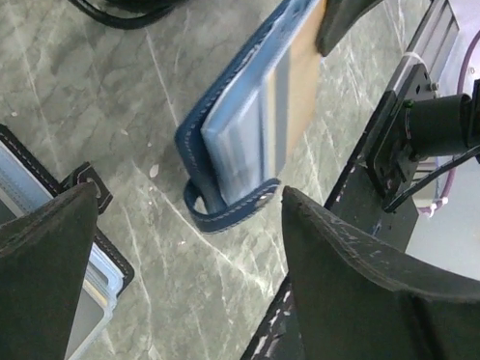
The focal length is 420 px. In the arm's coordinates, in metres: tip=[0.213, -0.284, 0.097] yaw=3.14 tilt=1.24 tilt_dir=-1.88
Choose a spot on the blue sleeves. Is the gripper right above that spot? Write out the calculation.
Blue sleeves: pixel (237, 113)
Where the gripper would land: (84, 206)
Gap right in the picture ~ 0.005 m
Gap up in the picture ~ 0.026 m
Picture right, in the arm's axes = (cos(yaw), sin(yaw)) = (cos(3.14), sin(3.14)) = (-1.000, 0.002)
Picture up, in the arm's axes = (-sin(yaw), cos(yaw)) = (-0.002, -1.000)
Move = gap right * picture right + gap up * picture up = 0.005 * (-1.000, 0.002) + 0.026 * (-0.002, -1.000) = (-0.005, -0.026) m
New position = tip + move = (0.213, -0.284) + (-0.005, -0.026) = (0.208, -0.310) m
Length of the move = sqrt((-0.005)**2 + (-0.026)**2) = 0.026 m
Lined up (within 0.02 m)? 0.026 >= 0.02, so no
